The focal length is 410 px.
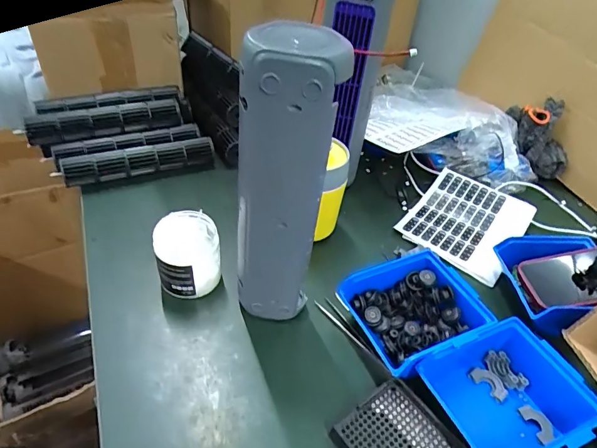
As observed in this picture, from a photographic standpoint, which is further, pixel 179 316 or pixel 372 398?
pixel 179 316

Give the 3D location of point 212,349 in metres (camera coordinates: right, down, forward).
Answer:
(-0.095, 0.138, 0.451)

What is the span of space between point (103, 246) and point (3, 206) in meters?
0.598

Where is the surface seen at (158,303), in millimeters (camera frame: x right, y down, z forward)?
(-174, 99, 511)

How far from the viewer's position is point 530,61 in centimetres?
96.8

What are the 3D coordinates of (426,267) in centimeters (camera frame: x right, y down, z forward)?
(16.0, 5.4, 51.2)

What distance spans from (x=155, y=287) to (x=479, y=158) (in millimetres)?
569

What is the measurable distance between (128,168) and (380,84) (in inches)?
22.37

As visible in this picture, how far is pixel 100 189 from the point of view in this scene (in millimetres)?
646

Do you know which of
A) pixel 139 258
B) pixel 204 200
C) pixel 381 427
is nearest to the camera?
pixel 381 427

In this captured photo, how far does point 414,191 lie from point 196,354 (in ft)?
1.487

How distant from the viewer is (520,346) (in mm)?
459

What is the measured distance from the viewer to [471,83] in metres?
1.035

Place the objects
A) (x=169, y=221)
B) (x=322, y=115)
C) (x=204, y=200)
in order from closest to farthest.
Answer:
(x=322, y=115)
(x=169, y=221)
(x=204, y=200)

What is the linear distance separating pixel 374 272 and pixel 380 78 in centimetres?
59.6

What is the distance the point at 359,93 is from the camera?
59.4 centimetres

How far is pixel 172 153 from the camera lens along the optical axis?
68.1 cm

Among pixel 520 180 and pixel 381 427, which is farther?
pixel 520 180

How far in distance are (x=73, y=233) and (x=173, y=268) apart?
0.775 metres

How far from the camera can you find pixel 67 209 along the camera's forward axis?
3.453 feet

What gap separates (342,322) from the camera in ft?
1.623

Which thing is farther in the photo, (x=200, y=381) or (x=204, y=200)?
(x=204, y=200)

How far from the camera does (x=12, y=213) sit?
99.5 cm
